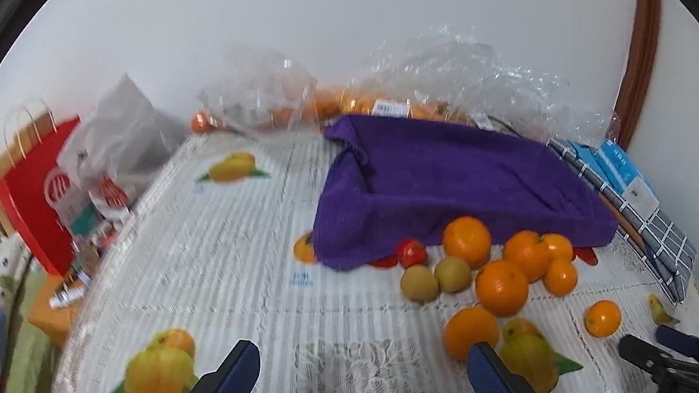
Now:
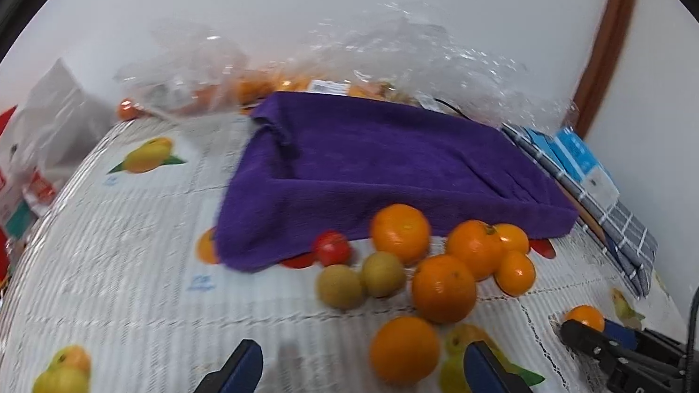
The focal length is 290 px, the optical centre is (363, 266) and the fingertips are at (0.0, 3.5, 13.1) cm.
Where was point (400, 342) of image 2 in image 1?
[466, 329]
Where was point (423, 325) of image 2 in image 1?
[486, 316]
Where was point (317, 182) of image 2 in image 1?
[396, 197]
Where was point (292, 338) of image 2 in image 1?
[380, 324]
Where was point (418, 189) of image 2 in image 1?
[478, 204]
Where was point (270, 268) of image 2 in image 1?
[361, 268]
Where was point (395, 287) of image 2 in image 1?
[463, 285]
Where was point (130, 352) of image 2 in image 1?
[235, 334]
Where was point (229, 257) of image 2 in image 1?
[326, 258]
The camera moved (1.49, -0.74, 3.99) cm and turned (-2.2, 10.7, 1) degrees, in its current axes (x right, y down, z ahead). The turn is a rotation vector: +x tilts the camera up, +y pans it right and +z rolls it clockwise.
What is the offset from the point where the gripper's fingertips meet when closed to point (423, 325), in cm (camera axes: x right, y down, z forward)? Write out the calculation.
Match in image 1: (486, 316)
Lens distortion: small
Without the rotation = (486, 316) rotated by (2.2, -10.7, -1) degrees = (426, 300)
Disparity in y = 300 - 325 = -25 px
Pixels from centre = 300 - 266 = 34 px
Depth = (focal length * move down - pixels from centre * move ahead) / disparity = (290 * (-0.74) - 34 * 3.99) / (-25) = (-214.6 - 135.66) / (-25) = -350.26 / (-25) = 14.0 cm
Right of the camera = (x - centre x) * depth / focal length = (423 - 363) * 14.0 / 290 = 2.9 cm
Down from the camera = (y - centre y) * depth / focal length = (325 - 266) * 14.0 / 290 = 2.8 cm
From the fingertips = (right, down, depth) - fingertips = (2.9, 2.8, 14.0) - (0.0, 3.5, 13.1) = (2.9, -0.7, 0.9) cm
Is that point where the fingertips would close? maybe
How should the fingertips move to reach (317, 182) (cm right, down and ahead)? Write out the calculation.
Match in image 1: (396, 197)
Lens distortion: too large to triangulate
Depth ~ 17.4 cm
Right of the camera ~ -2.9 cm
Down from the camera ~ -5.3 cm
From the fingertips = (right, down, depth) - fingertips = (-2.9, -5.3, 17.4) - (0.0, 3.5, 13.1) = (-2.9, -8.8, 4.3) cm
Is that point where the fingertips would close? no
